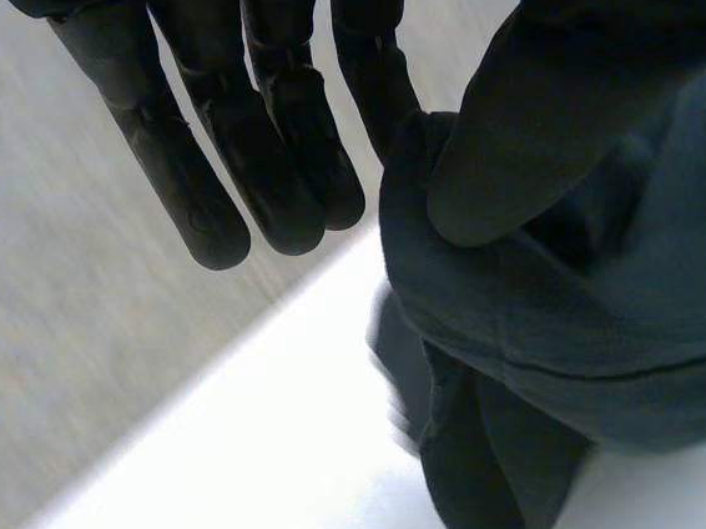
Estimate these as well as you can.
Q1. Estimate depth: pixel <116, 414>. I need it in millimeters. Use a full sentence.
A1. In camera coordinates, pixel <116, 414> has a depth of 621 millimeters.

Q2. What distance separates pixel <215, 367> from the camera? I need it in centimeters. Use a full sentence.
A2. From where the picture was taken, pixel <215, 367> is about 67.5 centimeters away.

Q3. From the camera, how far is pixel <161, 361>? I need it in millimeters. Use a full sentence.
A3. The distance from the camera to pixel <161, 361> is 646 millimeters.

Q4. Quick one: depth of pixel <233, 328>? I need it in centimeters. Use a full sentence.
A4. In camera coordinates, pixel <233, 328> has a depth of 69.6 centimeters.

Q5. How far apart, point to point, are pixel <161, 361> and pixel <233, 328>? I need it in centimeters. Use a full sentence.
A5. The distance from pixel <161, 361> to pixel <233, 328> is 10.5 centimeters.

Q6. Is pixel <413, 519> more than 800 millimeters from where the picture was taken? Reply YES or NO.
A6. NO

